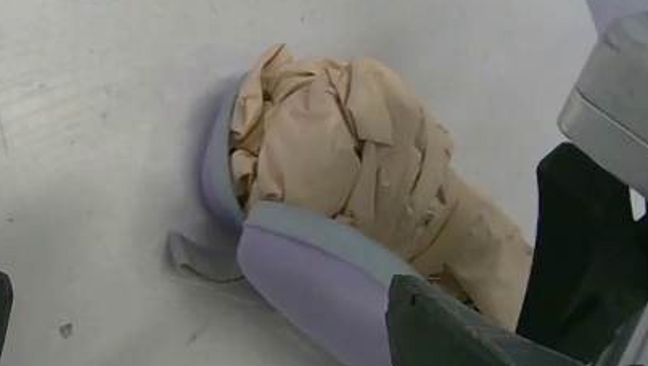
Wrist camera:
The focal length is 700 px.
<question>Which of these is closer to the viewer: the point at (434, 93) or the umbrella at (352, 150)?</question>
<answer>the umbrella at (352, 150)</answer>
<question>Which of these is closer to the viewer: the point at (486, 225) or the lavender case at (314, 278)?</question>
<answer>the lavender case at (314, 278)</answer>
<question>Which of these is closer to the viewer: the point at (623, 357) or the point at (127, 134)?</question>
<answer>the point at (127, 134)</answer>
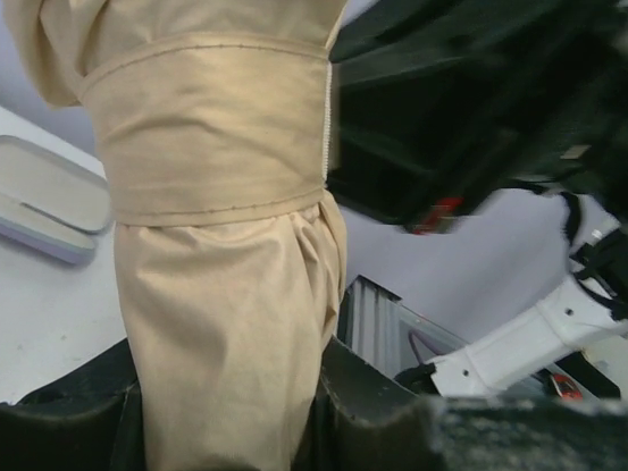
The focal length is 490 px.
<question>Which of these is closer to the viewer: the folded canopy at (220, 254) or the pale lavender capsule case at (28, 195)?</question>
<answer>the folded canopy</answer>
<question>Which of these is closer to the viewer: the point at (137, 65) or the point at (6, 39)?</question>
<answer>the point at (137, 65)</answer>
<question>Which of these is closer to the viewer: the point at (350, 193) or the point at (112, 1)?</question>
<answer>the point at (112, 1)</answer>
